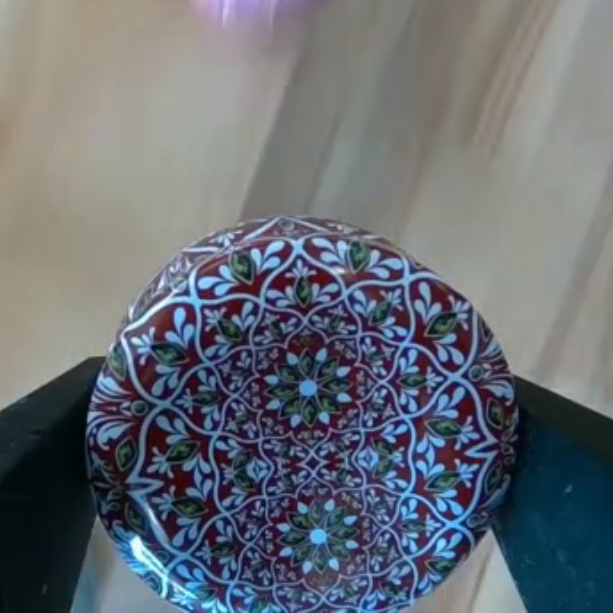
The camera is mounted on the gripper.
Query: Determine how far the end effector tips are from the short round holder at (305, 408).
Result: 2.9 cm
